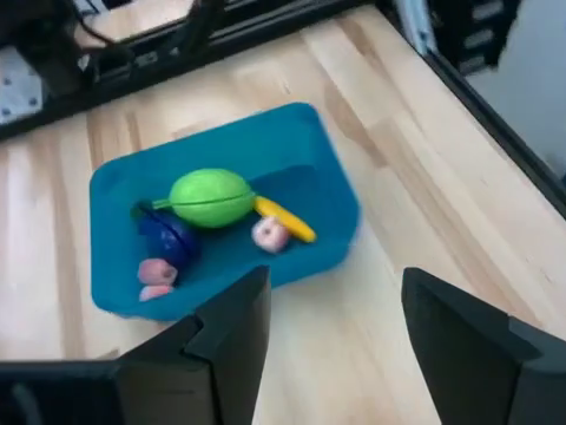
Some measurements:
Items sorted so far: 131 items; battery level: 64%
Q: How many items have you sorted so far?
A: 131 items
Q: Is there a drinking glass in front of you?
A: No
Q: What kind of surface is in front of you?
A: A light wooden surface
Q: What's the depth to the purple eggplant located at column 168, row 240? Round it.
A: 32 centimetres.
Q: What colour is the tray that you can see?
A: The tray is teal blue.
